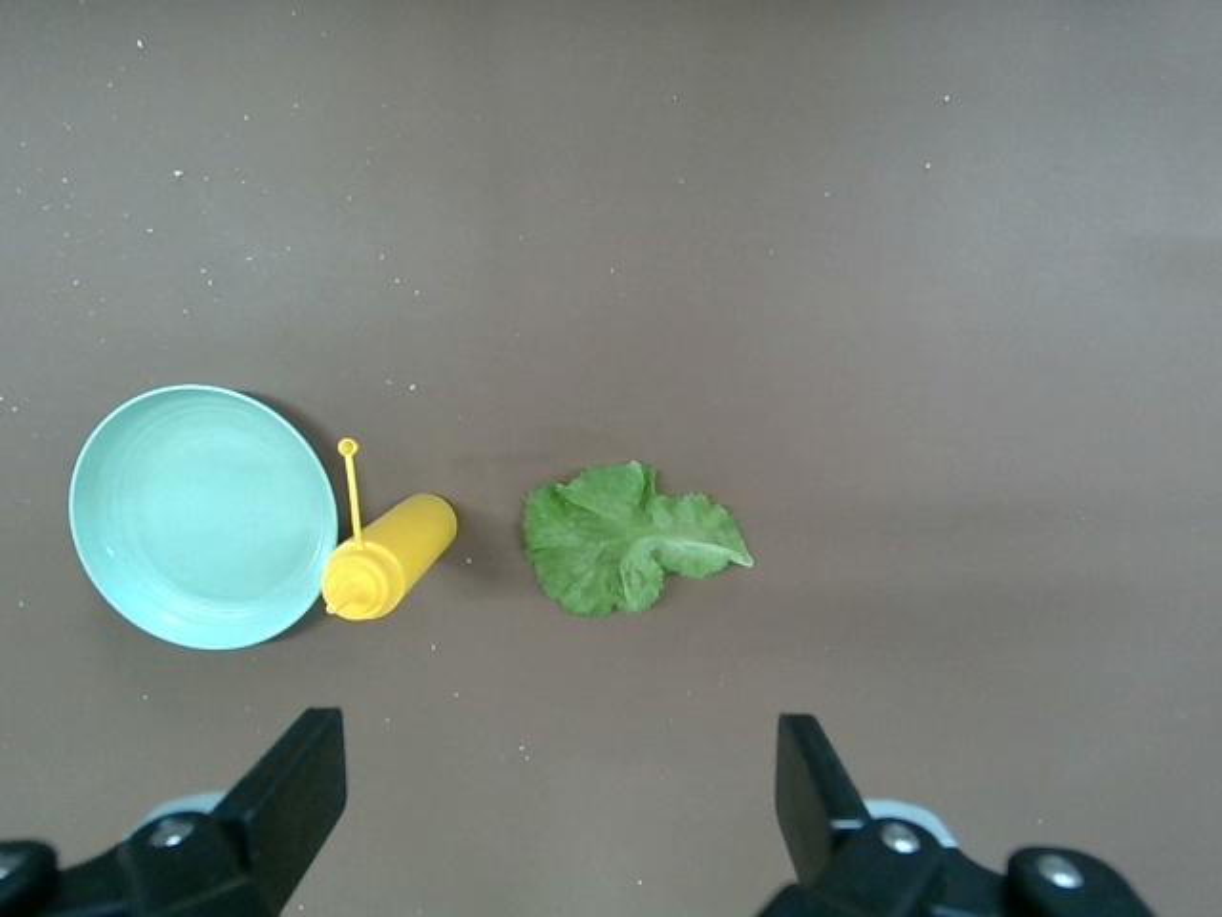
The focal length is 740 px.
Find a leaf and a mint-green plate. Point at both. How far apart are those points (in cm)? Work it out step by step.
Leaf: at (608, 535), depth ≈ 54.9 cm
Mint-green plate: at (201, 501), depth ≈ 55.4 cm
Difference across the image ≈ 30.8 cm
Depth difference = 55.4 − 54.9 = 0.5 cm
Distance = √(difference across the image² + depth difference²) = √(30.8² + 0.5²) = 30.8 cm
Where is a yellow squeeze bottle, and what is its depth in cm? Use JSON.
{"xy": [371, 572], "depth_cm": 40.8}
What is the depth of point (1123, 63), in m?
0.501
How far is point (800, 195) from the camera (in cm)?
51.8
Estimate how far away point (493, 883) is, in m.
0.604
